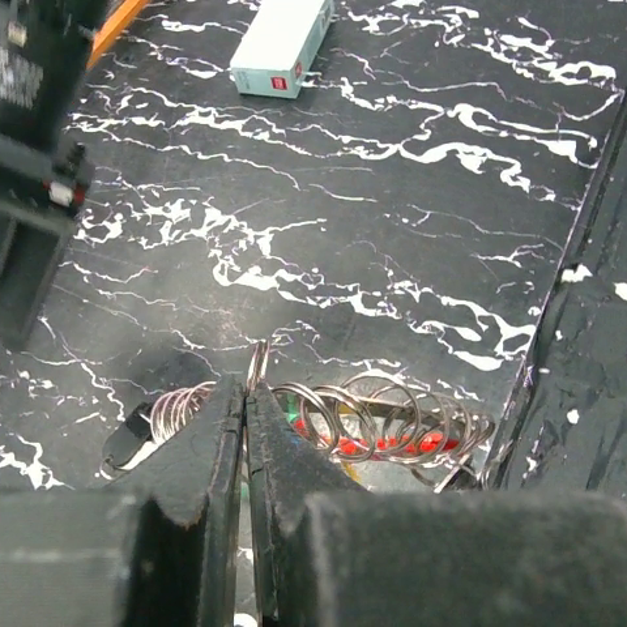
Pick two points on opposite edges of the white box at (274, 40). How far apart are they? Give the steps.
Real span ~ 6.3 cm
Edges: (249, 29), (314, 59)
Span in pixels = sqrt((314 - 249)**2 + (59 - 29)**2) = 72 px
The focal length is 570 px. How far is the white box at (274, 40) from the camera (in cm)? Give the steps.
Depth = focal length * real span / span in pixels = 570 * 6.3 / 72 = 49.9 cm
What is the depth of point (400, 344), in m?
0.36
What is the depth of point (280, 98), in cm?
48.5
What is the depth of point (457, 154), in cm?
41.5
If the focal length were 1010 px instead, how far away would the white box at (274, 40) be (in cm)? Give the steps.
Depth = focal length * real span / span in pixels = 1010 * 6.3 / 72 = 88.4 cm
